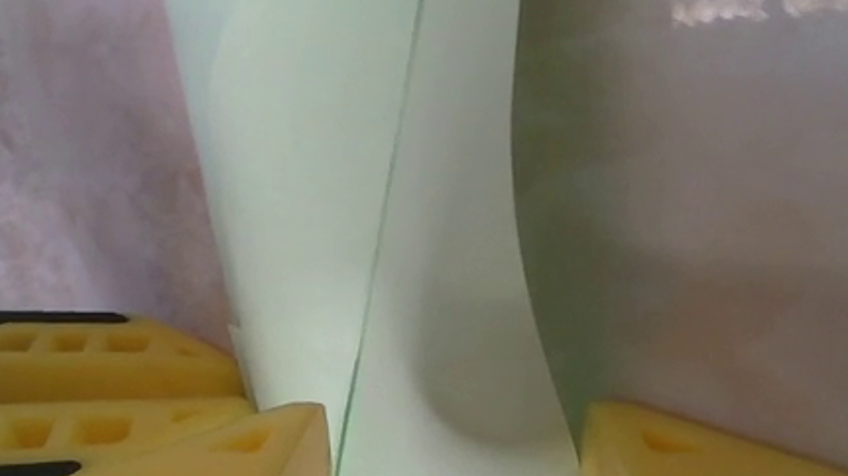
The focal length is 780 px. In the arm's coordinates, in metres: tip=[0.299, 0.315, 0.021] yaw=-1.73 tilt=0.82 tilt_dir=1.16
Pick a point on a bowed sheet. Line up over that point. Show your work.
Bowed sheet: pixel (374, 160)
Going straight down, the gripper lands at: (524, 400)
Gap right in the image ≈ -0.028 m
Gap up in the image ≈ 0.028 m
Image right, in the arm's axes = (cos(yaw), sin(yaw)) = (cos(-1.73), sin(-1.73)) = (-0.159, -0.987)
Image up, in the arm's axes = (-sin(yaw), cos(yaw)) = (0.987, -0.159)
Move = gap right × image right + gap up × image up = -0.028 × (-0.159, -0.987) + 0.028 × (0.987, -0.159) = (0.032, 0.023) m
Goal = tip + move = (0.299, 0.315) + (0.032, 0.023) = (0.331, 0.338) m
Distance to move = √(0.032² + 0.023²) = 0.039 m
Lined up to begin with (within 0.02 m)? 0.039 ≥ 0.02, so no
